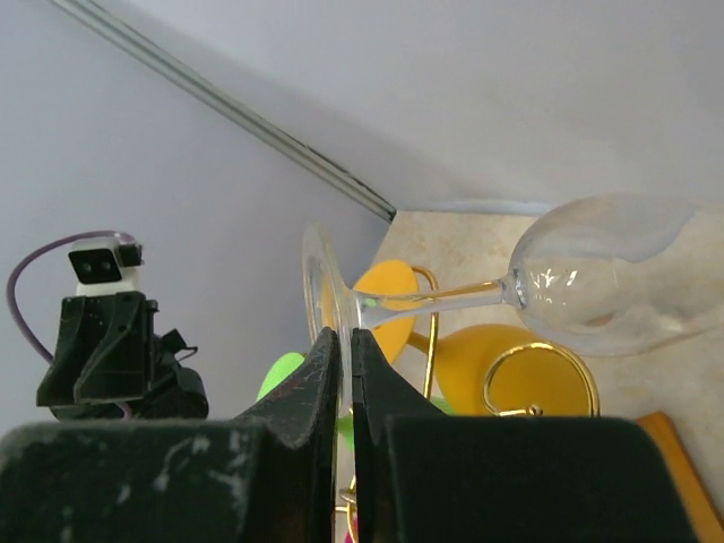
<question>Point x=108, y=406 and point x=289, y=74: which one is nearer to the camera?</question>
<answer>point x=108, y=406</answer>
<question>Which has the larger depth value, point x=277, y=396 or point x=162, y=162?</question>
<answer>point x=162, y=162</answer>
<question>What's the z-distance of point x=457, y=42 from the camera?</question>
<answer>about 420 mm</answer>
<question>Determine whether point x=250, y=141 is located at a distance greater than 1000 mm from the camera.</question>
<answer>no</answer>
